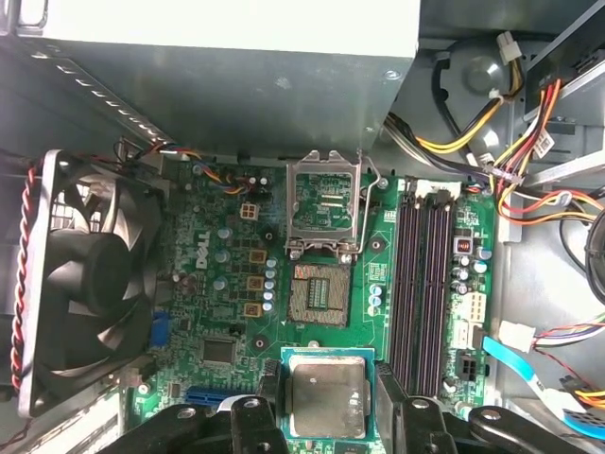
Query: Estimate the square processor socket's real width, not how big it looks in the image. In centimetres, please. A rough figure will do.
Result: Approx. 4 centimetres.
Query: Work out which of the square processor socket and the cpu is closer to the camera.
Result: The cpu.
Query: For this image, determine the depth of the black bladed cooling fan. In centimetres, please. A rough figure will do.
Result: Approx. 15 centimetres.
